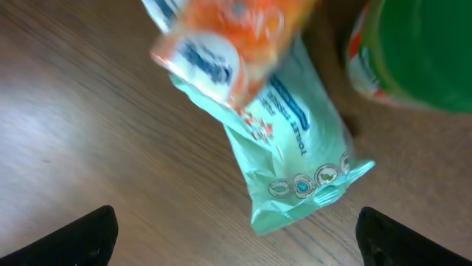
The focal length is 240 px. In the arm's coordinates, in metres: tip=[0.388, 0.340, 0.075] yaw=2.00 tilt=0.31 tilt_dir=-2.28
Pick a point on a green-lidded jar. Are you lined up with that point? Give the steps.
Green-lidded jar: pixel (413, 51)
Spot straight below the gripper: (246, 173)
Offset right in the image ≈ 0.059 m
Offset up in the image ≈ 0.063 m
Image right, in the arm's axes = (cos(yaw), sin(yaw)) = (cos(2.00), sin(2.00)) = (-0.416, 0.909)
Image up, in the arm's axes = (-sin(yaw), cos(yaw)) = (-0.909, -0.416)
Move = offset right × image right + offset up × image up = 0.059 × (-0.416, 0.909) + 0.063 × (-0.909, -0.416) = (-0.082, 0.027) m
New position = tip + move = (0.388, 0.340) + (-0.082, 0.027) = (0.306, 0.367) m
Length of the move = √((-0.082)² + 0.027²) = 0.086 m
Lined up (within 0.02 m)? 0.086 ≥ 0.02, so no
